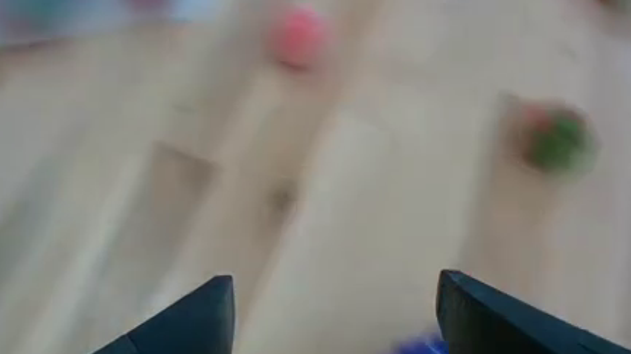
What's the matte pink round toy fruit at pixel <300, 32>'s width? 3.0 centimetres
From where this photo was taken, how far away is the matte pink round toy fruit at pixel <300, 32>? 26.1 centimetres
